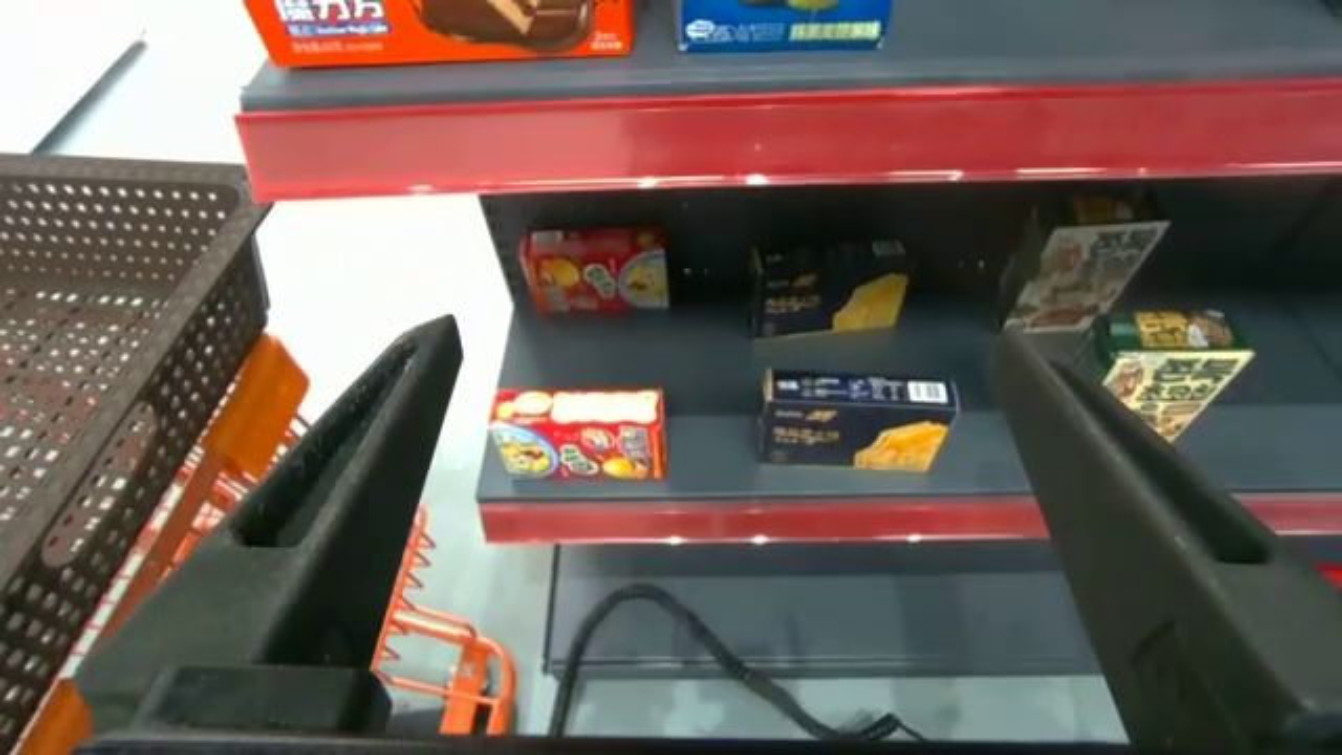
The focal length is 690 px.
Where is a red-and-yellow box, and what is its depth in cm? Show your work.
Pixel: (571, 433)
Endpoints: (491, 434), (663, 434)
Size in the image = 663 - 491 = 172 px
Real size ≈ 14.9 cm
Distance = focal length * real size / size in the image = 690 * 14.9 / 172 = 59.8 cm
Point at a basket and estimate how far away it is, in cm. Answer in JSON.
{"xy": [133, 286], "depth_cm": 42.7}
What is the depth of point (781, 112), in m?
0.298
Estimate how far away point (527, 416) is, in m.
0.596
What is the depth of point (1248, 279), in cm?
80.4
